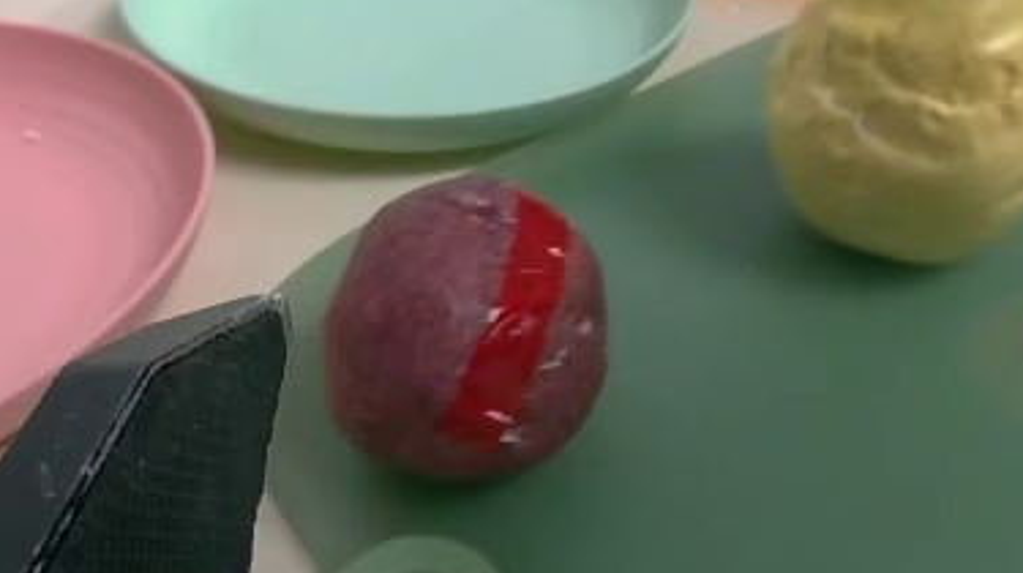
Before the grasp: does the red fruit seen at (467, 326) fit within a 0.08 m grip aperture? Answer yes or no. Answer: Yes
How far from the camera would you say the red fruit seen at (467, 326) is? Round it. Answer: 19 cm
